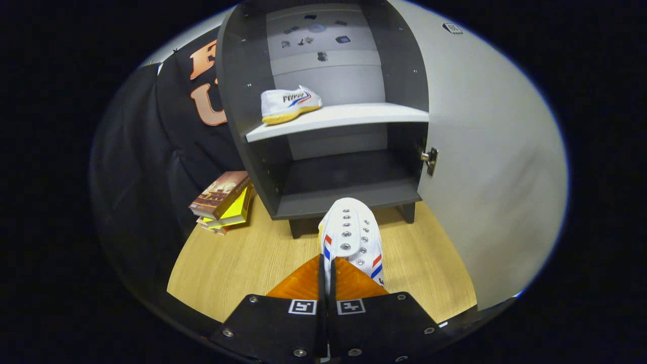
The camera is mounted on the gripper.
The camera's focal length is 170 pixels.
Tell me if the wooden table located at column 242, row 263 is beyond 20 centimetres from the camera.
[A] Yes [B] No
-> A
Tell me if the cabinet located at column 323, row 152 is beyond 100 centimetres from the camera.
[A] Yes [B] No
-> B
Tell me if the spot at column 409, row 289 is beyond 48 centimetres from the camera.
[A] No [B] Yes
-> A
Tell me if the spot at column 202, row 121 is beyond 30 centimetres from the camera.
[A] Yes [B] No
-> A
